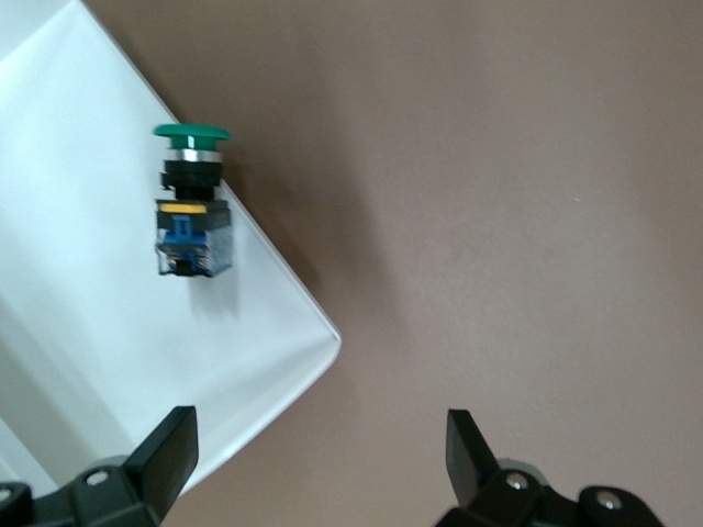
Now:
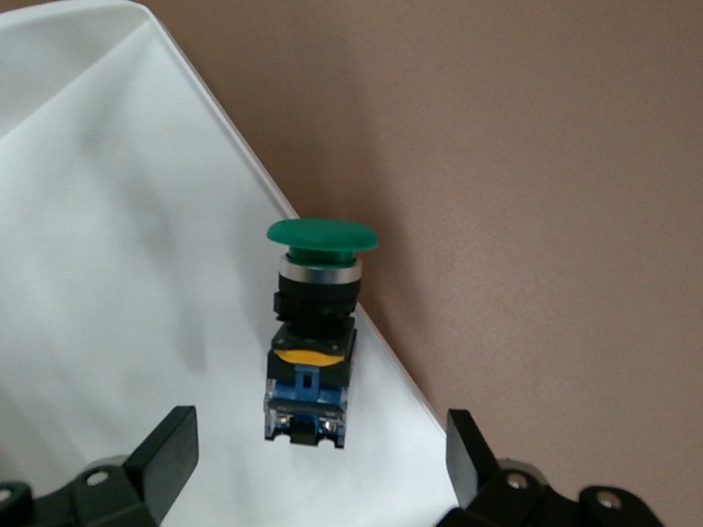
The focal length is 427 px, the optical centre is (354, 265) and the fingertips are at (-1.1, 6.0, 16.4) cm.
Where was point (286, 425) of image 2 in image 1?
[173, 265]
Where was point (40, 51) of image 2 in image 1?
out of view
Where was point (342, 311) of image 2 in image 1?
[205, 181]
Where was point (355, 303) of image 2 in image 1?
[219, 180]
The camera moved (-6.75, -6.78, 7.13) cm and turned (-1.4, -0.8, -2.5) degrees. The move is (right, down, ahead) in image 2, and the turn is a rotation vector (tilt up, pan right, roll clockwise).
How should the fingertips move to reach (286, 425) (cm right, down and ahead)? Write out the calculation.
Same point in image 1: (173, 265)
Lens distortion: small
Without the rotation = (173, 265) rotated by (1.4, 0.8, 2.5) degrees = (180, 247)
Shift in y = 247 - 425 = -178 px
Pixels from centre = 247 - 265 = -18 px
Depth = (focal length * move down - pixels from centre * move ahead) / shift = (427 * (-6.78) - (-18) * 7.13) / (-178) = (-2895.06 - (-128.34)) / (-178) = -2766.72 / (-178) = 15.5 cm
Right of the camera = (x - centre x) * depth / focal length = (286 - 354) * 15.5 / 427 = -2.5 cm
Down from the camera = (y - centre y) * depth / focal length = (425 - 265) * 15.5 / 427 = 5.8 cm
Offset = (right, down, depth) - fingertips = (-2.5, 5.8, 15.5) - (-1.1, 6.0, 16.4) = (-1.4, -0.2, -0.9) cm
Would closing now pinch that exact spot? yes
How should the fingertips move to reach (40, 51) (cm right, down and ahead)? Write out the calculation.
Same point in image 1: out of view, so can't triangulate
Depth: about 18.2 cm
Right of the camera: about -13.6 cm
Down from the camera: about -9.3 cm
Offset = (right, down, depth) - fingertips = (-13.6, -9.3, 18.2) - (-1.1, 6.0, 16.4) = (-12.5, -15.3, 1.8) cm
Would closing now pinch that exact spot? no
